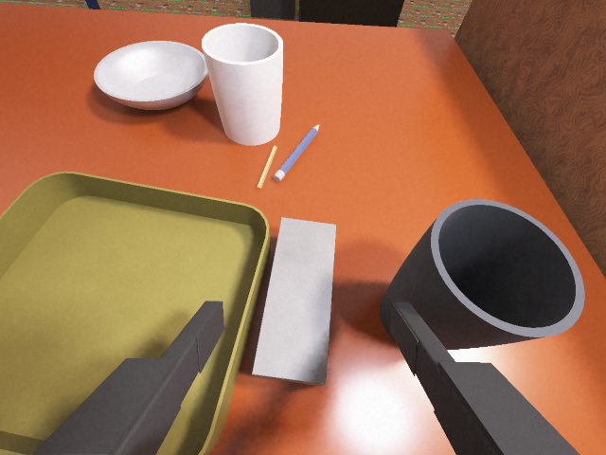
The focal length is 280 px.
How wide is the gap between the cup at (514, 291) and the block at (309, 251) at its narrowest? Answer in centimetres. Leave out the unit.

4.6

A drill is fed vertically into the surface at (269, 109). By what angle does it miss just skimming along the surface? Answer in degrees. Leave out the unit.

3

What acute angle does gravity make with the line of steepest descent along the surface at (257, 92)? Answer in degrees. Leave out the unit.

2

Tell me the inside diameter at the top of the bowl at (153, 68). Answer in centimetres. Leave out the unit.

13.3

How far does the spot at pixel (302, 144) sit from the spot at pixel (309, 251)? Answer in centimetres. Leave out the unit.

16.8

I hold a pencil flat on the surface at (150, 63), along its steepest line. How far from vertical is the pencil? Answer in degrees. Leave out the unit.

49

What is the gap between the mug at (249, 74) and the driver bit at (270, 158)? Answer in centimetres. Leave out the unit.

1.3

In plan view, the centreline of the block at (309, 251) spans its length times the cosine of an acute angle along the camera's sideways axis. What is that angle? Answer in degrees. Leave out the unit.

83

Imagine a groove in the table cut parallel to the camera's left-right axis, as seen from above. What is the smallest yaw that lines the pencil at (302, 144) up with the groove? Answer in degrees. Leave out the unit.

62

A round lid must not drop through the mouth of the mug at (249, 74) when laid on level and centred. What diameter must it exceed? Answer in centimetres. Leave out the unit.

7.5

